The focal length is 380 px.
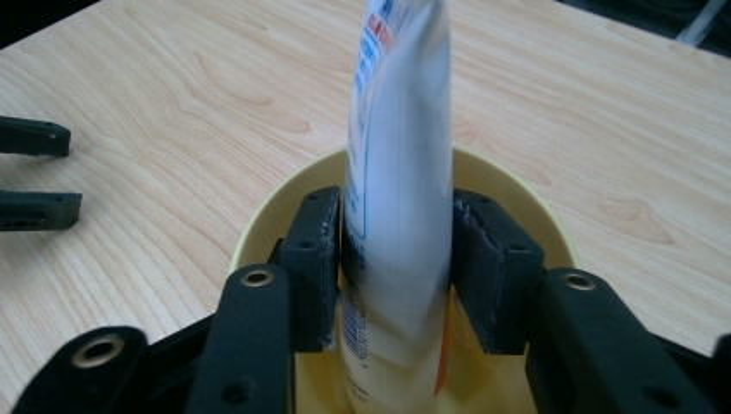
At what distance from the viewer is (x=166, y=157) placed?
25.2 centimetres

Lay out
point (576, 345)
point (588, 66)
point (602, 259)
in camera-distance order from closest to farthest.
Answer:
point (576, 345)
point (602, 259)
point (588, 66)

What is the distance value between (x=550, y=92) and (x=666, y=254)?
0.128m

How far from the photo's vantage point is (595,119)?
0.245 m

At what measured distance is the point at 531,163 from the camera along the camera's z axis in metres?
0.229

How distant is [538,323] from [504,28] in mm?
299

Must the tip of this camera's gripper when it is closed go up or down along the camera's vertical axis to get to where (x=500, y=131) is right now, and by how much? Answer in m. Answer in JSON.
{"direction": "up", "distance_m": 0.055}

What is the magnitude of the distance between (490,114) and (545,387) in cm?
21.6

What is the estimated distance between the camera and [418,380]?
88 millimetres

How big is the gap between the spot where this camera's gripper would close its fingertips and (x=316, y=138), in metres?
0.154

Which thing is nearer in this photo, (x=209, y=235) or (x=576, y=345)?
(x=576, y=345)

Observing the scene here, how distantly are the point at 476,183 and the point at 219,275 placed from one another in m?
0.157

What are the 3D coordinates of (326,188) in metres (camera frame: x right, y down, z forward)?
(-0.010, -0.005, 0.096)

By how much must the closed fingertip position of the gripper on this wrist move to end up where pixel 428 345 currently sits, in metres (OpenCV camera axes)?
(0.005, 0.024, -0.031)

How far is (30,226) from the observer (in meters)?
0.203

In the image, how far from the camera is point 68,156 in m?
0.260

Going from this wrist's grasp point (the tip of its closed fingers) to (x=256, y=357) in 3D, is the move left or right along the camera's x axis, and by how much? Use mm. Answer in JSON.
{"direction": "left", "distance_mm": 24}

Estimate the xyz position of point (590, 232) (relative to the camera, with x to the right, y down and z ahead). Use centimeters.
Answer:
(12.2, 1.4, 20.2)

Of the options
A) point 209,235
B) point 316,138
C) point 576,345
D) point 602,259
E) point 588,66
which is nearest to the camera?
point 576,345

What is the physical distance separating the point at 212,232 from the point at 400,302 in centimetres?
17.4

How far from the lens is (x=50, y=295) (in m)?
0.203

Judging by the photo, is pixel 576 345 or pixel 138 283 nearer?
pixel 576 345

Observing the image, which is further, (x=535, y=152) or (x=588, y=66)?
(x=588, y=66)

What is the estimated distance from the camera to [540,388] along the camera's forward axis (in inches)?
2.66

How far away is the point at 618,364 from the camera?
0.167 ft

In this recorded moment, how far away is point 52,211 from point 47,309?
0.175 ft

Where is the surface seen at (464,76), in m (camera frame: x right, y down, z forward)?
(0.074, -0.096, 0.276)
